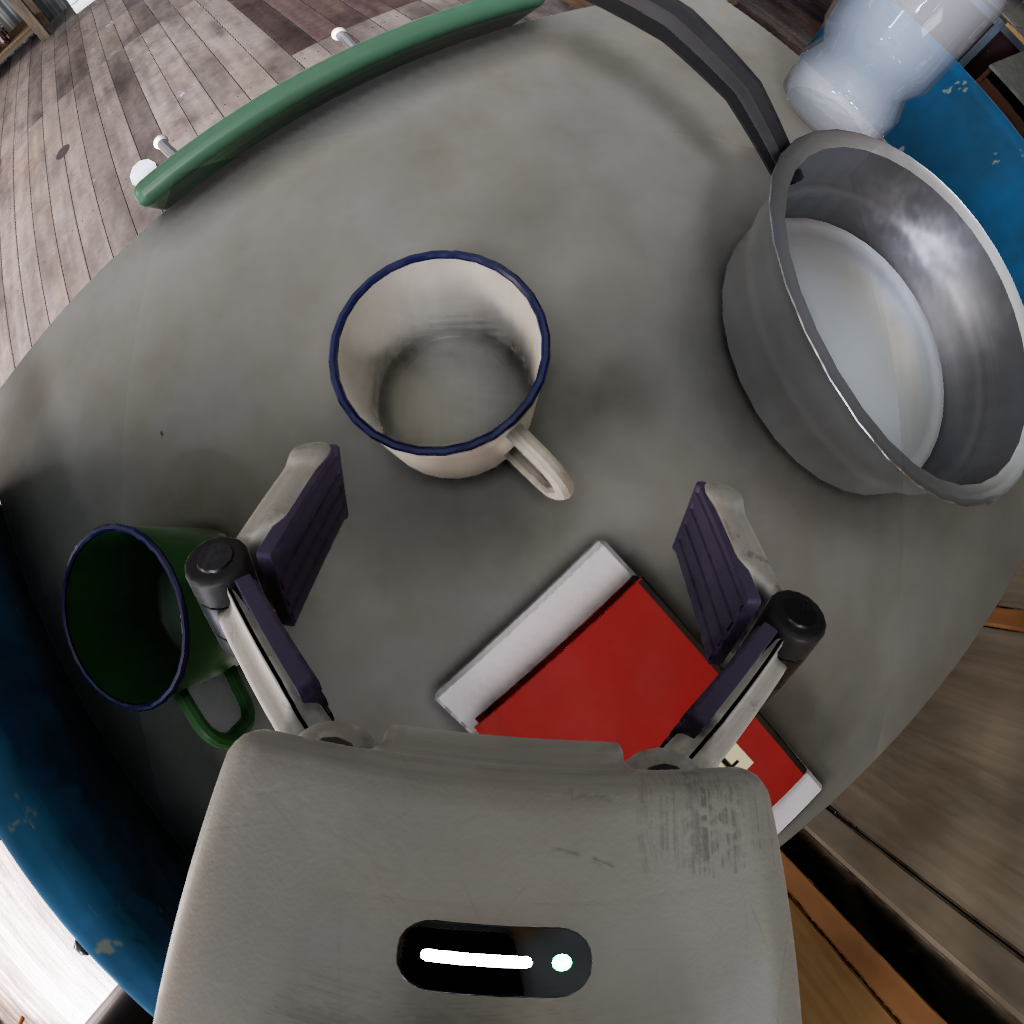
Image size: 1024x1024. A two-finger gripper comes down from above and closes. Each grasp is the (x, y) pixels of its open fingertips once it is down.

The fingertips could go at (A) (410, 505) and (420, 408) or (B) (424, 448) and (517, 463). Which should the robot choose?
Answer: A

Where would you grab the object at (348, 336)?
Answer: [[465, 410], [476, 502]]

